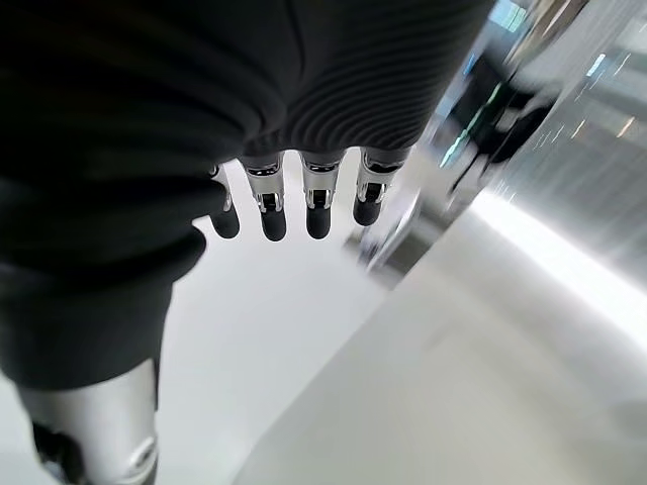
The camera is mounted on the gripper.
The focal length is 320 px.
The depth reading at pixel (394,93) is 6 cm.
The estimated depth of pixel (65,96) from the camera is 4 cm.
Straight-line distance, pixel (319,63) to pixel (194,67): 2 cm.
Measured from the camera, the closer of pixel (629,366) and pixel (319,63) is pixel (319,63).
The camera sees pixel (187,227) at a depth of 6 cm.
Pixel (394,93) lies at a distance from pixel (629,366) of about 37 cm.
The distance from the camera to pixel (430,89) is 6 cm.
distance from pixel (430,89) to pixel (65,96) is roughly 6 cm
